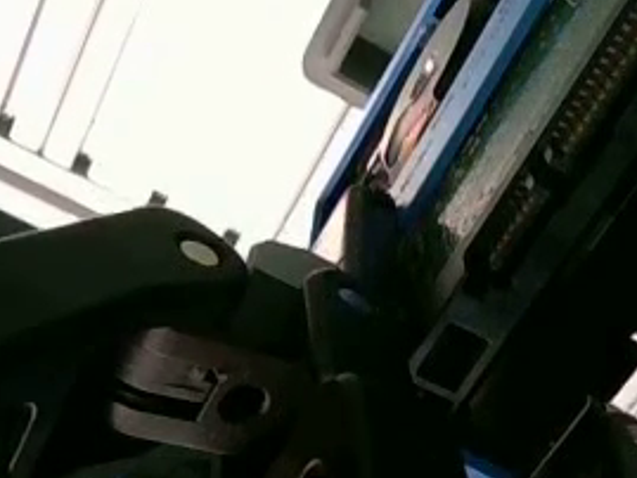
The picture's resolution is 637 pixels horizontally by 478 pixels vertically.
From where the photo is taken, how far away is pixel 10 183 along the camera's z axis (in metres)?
0.48

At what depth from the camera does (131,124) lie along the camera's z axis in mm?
460

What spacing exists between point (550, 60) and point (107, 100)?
0.36 metres

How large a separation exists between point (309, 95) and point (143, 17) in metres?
0.08

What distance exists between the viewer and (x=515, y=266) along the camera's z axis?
0.384 feet

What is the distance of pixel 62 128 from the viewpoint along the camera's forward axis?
0.46 meters

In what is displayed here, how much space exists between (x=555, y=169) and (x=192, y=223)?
4.5cm

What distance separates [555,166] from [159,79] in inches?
14.06

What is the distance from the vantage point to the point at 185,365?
10.8 cm

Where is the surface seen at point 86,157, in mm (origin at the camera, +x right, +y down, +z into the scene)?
(-112, -38, 470)

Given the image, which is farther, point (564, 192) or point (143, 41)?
point (143, 41)

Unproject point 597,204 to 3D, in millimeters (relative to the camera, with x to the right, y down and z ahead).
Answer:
(34, -4, 113)

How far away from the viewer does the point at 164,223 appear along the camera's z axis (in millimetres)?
116

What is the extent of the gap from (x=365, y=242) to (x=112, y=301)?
0.06 m

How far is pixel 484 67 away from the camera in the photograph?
14.7 cm

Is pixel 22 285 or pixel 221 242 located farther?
pixel 221 242

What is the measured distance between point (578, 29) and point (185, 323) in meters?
0.06

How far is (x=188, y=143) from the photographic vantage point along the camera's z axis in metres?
0.46

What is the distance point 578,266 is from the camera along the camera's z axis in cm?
11.5

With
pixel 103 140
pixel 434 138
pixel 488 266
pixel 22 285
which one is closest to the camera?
pixel 22 285

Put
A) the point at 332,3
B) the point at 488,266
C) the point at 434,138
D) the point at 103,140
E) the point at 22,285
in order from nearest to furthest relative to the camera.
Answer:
1. the point at 22,285
2. the point at 488,266
3. the point at 434,138
4. the point at 332,3
5. the point at 103,140

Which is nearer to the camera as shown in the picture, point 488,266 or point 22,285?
point 22,285

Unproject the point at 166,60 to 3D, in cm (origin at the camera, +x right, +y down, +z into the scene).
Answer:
(-6.8, -8.0, 44.6)
